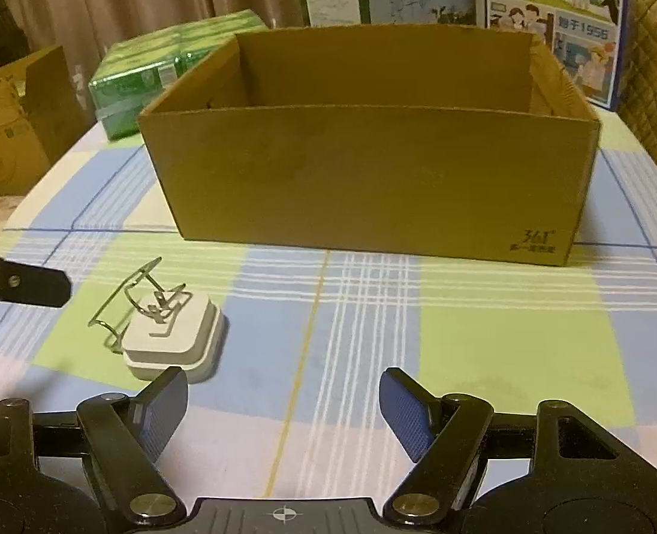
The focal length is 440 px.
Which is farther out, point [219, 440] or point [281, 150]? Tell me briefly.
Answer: Of point [219, 440] and point [281, 150], the one sitting further away is point [281, 150].
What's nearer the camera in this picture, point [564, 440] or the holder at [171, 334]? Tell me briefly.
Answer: Of the holder at [171, 334] and point [564, 440], the one nearer the lens is point [564, 440].
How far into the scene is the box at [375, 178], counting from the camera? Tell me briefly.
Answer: Relative to the camera, the box at [375, 178] sits at a depth of 0.308 metres.
